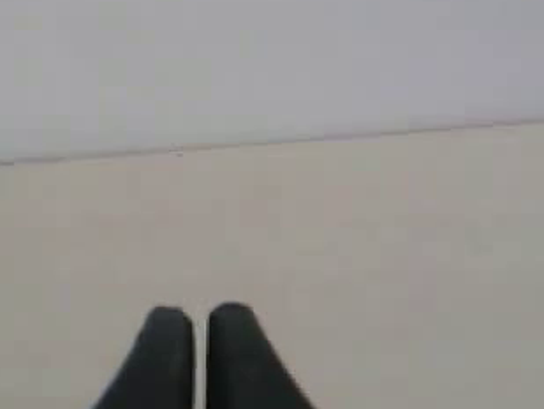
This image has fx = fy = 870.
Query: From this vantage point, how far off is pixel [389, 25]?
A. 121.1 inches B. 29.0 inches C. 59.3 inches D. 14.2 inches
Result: D
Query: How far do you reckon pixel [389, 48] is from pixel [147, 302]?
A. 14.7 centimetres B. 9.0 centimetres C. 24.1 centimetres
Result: A
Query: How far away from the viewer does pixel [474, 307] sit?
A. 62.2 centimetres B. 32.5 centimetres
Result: B
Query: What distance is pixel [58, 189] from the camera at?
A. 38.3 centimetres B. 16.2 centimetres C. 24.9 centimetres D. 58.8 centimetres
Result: A
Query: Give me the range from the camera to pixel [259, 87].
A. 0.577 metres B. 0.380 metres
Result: B
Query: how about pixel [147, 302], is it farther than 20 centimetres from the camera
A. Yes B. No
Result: A
